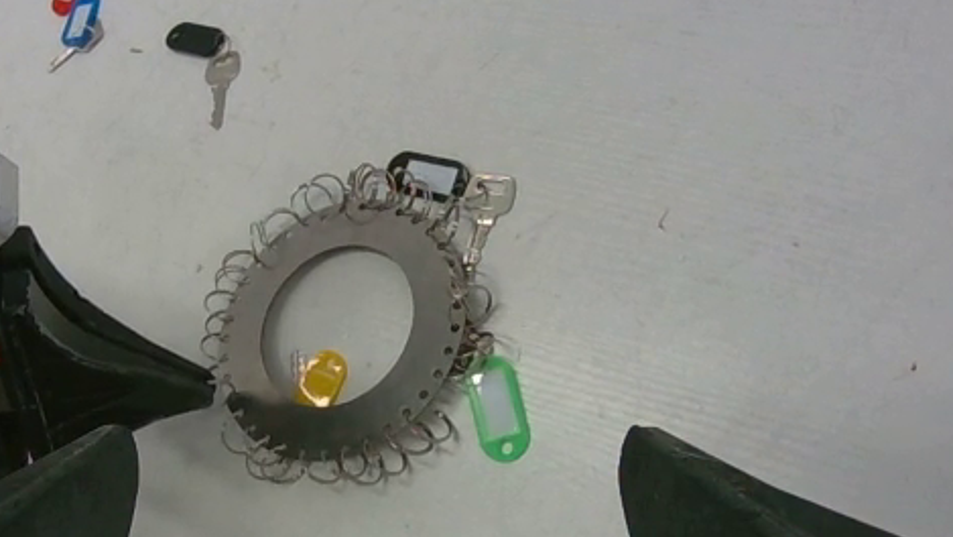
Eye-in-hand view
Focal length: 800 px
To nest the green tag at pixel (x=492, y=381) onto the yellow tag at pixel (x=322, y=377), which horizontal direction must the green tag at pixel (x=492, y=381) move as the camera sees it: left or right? left
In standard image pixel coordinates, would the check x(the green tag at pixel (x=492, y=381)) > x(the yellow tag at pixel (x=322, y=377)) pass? yes
